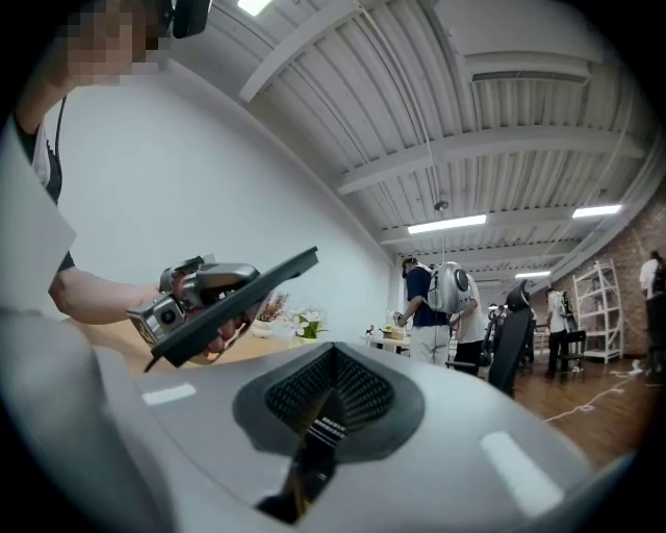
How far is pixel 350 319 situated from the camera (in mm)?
2419

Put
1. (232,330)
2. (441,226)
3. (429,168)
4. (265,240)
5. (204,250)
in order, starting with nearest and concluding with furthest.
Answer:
1. (232,330)
2. (204,250)
3. (265,240)
4. (429,168)
5. (441,226)

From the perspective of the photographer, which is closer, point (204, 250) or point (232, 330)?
point (232, 330)

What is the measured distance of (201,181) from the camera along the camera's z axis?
3.185 ft

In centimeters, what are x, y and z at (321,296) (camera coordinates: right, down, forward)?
(-16.7, 39.5, 195.9)

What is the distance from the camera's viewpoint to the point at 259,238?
4.556 feet

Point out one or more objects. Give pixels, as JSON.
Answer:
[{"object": "handset", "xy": [234, 303]}]

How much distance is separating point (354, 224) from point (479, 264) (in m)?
3.69

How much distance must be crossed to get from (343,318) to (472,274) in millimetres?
4140

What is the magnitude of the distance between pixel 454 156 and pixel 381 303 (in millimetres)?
2949

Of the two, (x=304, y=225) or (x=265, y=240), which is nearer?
(x=265, y=240)

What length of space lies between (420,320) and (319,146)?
7.524 ft

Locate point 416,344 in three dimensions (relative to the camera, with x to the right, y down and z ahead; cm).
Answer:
(68.2, 65.5, 113.4)

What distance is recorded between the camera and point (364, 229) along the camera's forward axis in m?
2.75

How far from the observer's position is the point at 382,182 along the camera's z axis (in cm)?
218.2

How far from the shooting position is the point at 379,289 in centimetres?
330.8

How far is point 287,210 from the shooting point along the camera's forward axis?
164.2 centimetres

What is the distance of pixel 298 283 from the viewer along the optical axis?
1.71 m
